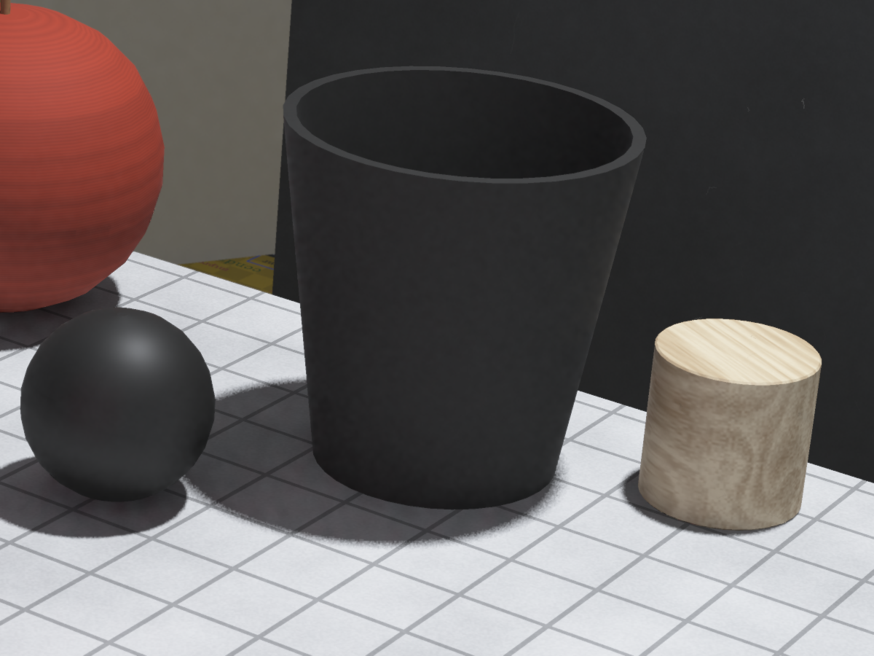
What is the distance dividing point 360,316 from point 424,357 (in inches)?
0.65

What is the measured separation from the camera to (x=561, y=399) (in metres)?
0.668

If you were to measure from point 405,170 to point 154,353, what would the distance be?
0.067 metres

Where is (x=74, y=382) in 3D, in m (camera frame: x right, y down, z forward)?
(-0.078, 0.012, 0.633)

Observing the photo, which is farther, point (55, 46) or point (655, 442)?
point (55, 46)

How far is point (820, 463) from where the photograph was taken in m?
1.037

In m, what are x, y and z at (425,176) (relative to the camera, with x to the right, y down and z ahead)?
(-0.002, -0.032, 0.625)

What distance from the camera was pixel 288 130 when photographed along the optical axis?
651 millimetres

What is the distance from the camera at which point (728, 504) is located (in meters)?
0.666

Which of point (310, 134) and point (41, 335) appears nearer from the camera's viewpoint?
point (310, 134)

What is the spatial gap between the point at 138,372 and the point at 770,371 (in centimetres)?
14.2

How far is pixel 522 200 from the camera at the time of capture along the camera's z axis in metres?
0.628

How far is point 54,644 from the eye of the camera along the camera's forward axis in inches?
23.36

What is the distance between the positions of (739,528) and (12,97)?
202 millimetres

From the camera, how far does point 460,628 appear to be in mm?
614

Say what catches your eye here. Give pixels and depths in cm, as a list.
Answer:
- ball (117,404): 63.1 cm

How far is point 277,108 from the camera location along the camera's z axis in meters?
3.325

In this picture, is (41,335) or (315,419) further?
(41,335)
